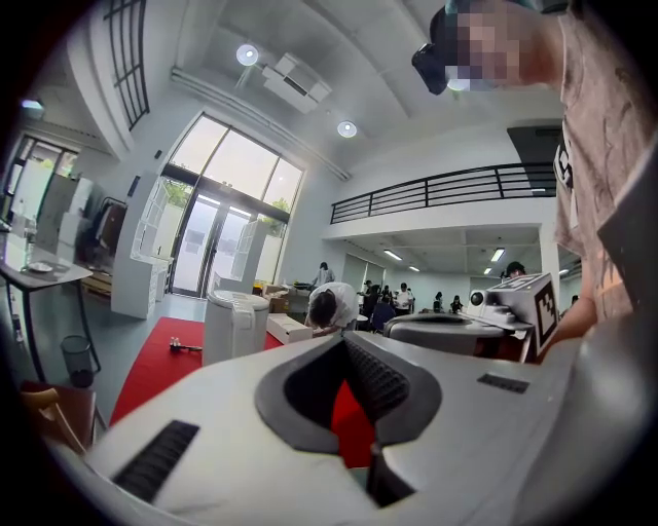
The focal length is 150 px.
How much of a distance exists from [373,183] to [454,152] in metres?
2.246

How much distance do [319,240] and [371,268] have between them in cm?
305.9

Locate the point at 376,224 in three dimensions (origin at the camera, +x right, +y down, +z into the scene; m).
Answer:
(1.009, -0.840, 3.547)

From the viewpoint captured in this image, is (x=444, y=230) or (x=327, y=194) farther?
(x=327, y=194)

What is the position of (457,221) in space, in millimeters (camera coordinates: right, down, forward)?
(2188, -687, 2299)

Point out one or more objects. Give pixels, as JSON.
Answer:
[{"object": "glass doors", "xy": [205, 247]}]

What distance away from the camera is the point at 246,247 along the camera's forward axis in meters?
2.832

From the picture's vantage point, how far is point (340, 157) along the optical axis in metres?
4.909

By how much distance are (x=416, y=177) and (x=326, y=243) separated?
125.69 inches

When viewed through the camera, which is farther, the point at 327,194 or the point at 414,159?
the point at 327,194

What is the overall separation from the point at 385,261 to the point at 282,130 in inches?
247.93

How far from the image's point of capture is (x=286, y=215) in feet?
13.795

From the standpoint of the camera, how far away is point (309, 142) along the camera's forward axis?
4074 millimetres

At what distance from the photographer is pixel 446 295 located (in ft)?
18.796

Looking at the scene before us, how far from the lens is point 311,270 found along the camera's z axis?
456.7 centimetres

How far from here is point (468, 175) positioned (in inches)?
92.19

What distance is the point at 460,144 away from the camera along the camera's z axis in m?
2.482

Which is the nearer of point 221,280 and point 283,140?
point 221,280
